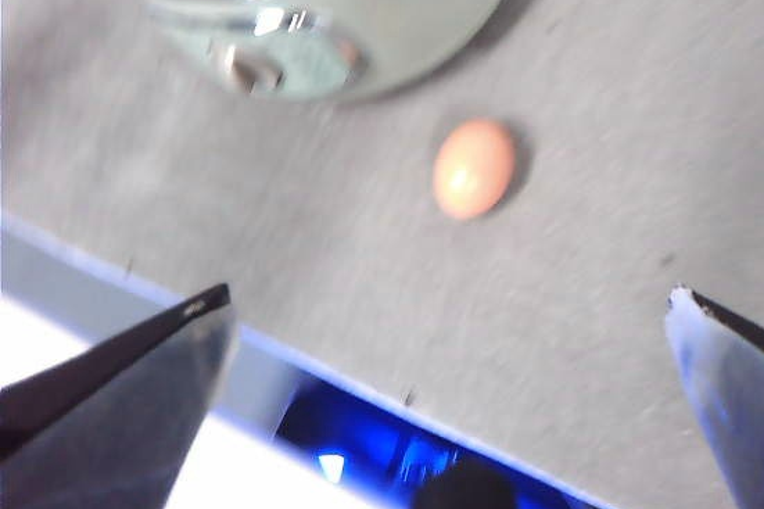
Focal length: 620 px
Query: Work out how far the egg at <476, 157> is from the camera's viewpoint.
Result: 35.0 centimetres
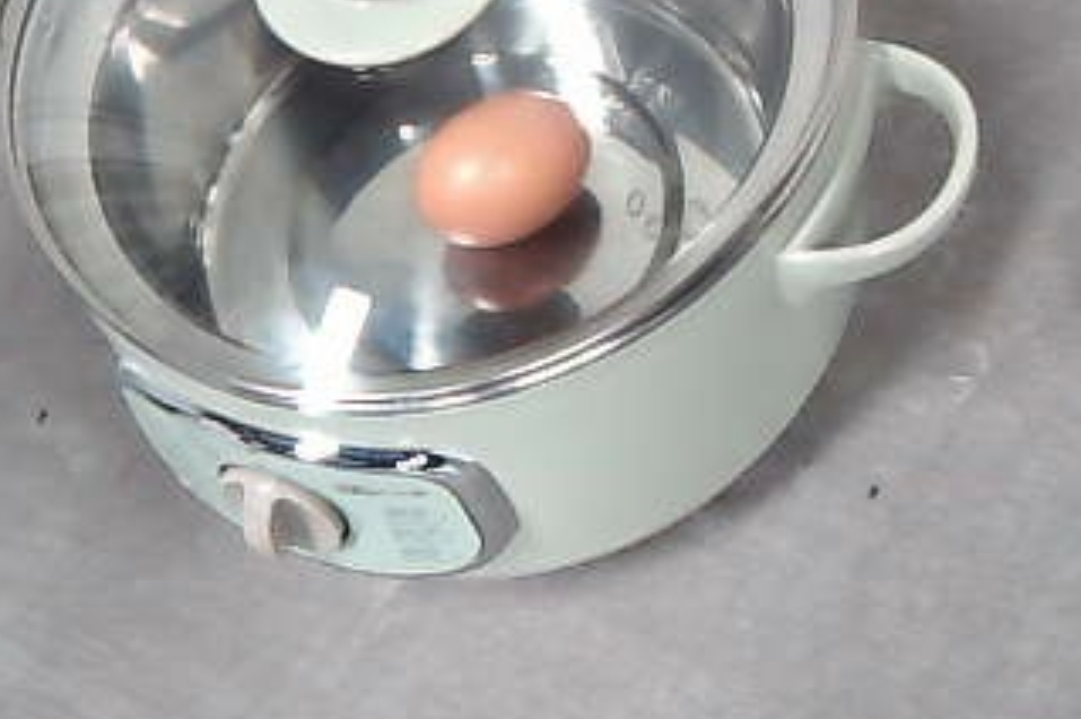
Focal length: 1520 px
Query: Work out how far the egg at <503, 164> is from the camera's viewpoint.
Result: 47.4 centimetres
